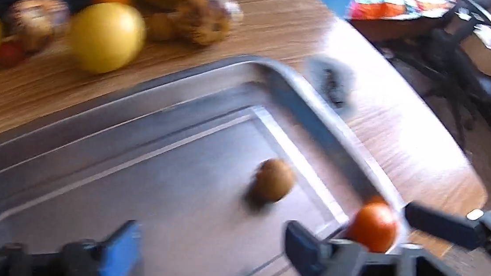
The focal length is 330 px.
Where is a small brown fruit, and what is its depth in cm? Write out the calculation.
Location: (274, 179)
Opposite edges: (268, 201), (280, 159)
Apparent size = sqrt((280 - 268)**2 + (201 - 159)**2) = 44 px
True size ~ 2.8 cm
Distance = focal length * true size / apparent size = 330 * 2.8 / 44 = 21.0 cm
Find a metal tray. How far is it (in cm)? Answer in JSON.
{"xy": [169, 153], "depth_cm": 22.5}
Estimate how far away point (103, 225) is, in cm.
18.9
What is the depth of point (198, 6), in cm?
25.7
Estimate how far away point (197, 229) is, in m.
0.199
